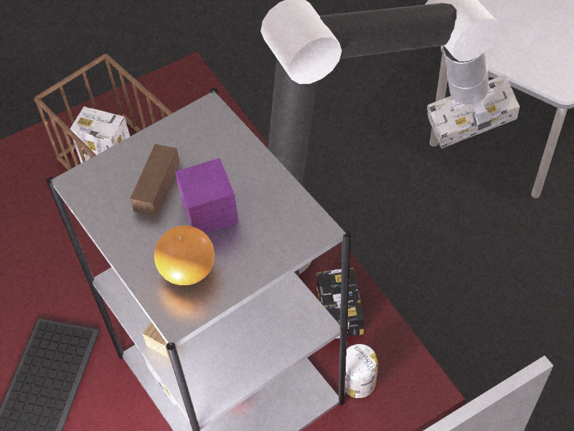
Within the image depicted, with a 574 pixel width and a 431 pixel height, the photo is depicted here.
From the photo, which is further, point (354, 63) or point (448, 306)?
point (354, 63)

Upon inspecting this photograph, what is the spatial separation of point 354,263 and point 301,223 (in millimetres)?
652

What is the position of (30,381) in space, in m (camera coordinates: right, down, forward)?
(-0.493, 0.319, 1.791)

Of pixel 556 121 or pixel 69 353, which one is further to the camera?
pixel 556 121

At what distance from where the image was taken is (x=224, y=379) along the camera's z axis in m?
1.477

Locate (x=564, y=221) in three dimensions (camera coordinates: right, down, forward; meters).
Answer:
(0.878, 0.019, 2.951)

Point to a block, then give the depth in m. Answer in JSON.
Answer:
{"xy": [155, 179], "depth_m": 1.315}

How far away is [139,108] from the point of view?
204.4cm

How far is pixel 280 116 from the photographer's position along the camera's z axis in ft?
5.170

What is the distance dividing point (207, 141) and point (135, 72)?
208.2cm

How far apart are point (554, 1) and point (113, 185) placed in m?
1.952

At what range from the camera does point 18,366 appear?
181.3cm

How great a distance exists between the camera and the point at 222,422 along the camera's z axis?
68.33 inches

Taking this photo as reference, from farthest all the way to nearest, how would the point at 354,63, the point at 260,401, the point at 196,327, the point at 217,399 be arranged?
the point at 354,63 → the point at 260,401 → the point at 217,399 → the point at 196,327

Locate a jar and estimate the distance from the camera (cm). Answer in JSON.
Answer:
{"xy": [360, 371], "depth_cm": 168.6}

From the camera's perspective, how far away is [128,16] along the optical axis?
3556 mm

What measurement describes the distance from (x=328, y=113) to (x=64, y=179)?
6.437 feet

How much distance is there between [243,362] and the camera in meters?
1.493

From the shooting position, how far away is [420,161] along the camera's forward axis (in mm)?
3108
